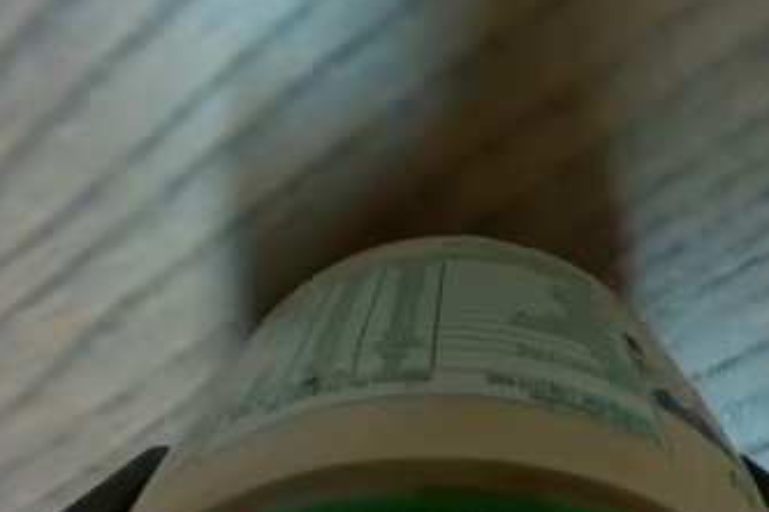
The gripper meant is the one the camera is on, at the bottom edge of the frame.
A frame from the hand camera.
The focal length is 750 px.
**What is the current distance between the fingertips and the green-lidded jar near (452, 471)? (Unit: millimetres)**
38

